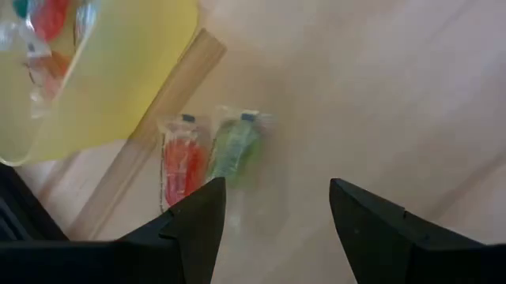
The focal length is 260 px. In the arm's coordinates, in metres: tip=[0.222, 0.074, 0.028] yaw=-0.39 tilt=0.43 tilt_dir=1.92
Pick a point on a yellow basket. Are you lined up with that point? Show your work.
Yellow basket: at (135, 87)
Spot straight below the gripper: (293, 175)
Offset right in the image ≈ -0.090 m
Offset up in the image ≈ 0.051 m
Image right, in the arm's axes = (cos(yaw), sin(yaw)) = (cos(-0.39), sin(-0.39)) = (0.925, -0.380)
Image up, in the arm's axes = (-sin(yaw), cos(yaw)) = (0.380, 0.925)
Move = offset right × image right + offset up × image up = -0.090 × (0.925, -0.380) + 0.051 × (0.380, 0.925) = (-0.064, 0.081) m
Goal = tip + move = (0.222, 0.074) + (-0.064, 0.081) = (0.158, 0.155) m
Distance to move = √((-0.064)² + 0.081²) = 0.103 m
Lined up (within 0.02 m)? 0.103 ≥ 0.02, so no
